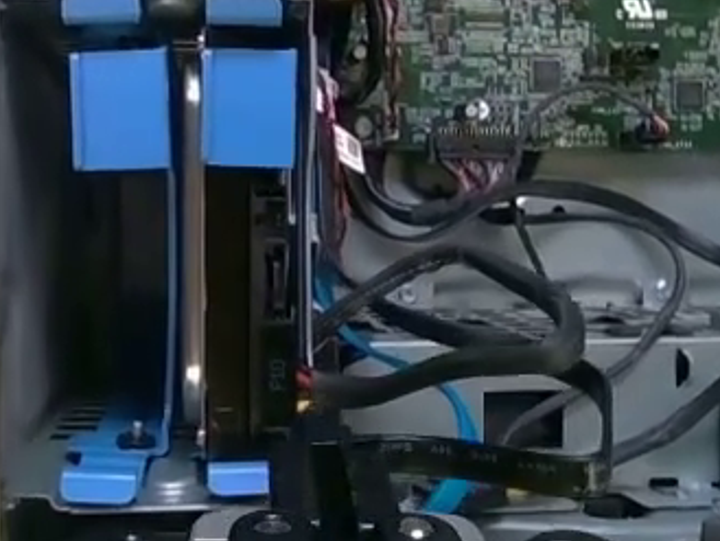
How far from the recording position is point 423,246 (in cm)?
34.3

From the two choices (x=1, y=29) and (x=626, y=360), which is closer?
(x=1, y=29)

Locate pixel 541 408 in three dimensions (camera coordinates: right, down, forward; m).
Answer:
(0.052, 0.039, 0.261)

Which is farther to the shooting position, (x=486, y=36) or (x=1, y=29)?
(x=486, y=36)

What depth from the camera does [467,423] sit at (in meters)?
0.21

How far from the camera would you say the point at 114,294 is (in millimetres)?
322

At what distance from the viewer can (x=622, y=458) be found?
263mm

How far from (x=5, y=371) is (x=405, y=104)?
0.649ft

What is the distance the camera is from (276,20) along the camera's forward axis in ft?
0.61

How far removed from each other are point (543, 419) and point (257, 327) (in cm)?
10.7

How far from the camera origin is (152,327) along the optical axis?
32.1 centimetres

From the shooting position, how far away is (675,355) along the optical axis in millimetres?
274

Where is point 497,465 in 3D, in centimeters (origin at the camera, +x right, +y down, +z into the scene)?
(2.6, 3.8, 17.5)

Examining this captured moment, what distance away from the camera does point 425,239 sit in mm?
333

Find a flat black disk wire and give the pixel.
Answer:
(467, 465)

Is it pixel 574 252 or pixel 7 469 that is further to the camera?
pixel 574 252

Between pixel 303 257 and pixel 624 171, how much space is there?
0.21 m

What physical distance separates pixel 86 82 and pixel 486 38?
0.642 ft
